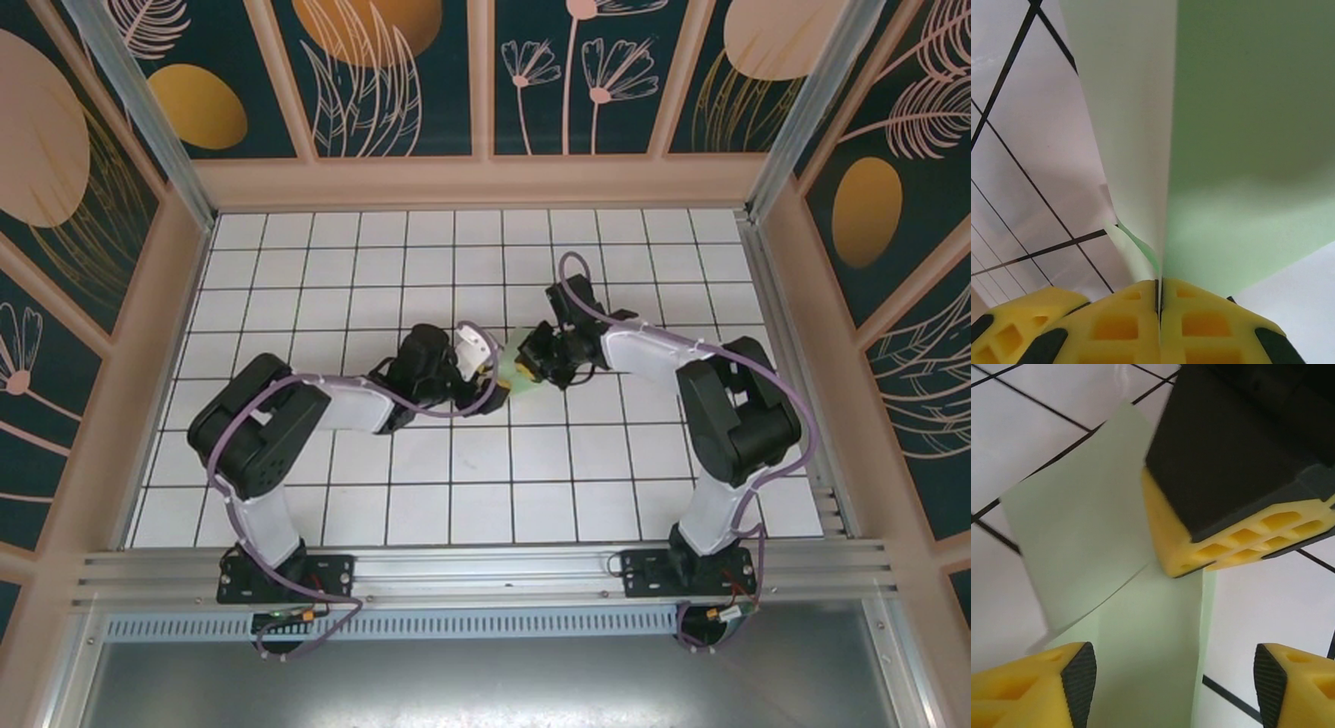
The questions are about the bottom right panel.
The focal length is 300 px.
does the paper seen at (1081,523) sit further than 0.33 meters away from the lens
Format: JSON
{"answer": false}
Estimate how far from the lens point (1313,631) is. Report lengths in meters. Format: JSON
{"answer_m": 0.15}
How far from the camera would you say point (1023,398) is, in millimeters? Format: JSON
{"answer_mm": 234}
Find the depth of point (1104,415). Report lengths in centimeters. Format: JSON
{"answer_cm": 23}
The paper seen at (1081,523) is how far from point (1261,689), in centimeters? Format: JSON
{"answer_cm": 13}
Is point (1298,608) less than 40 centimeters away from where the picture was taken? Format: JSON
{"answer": true}
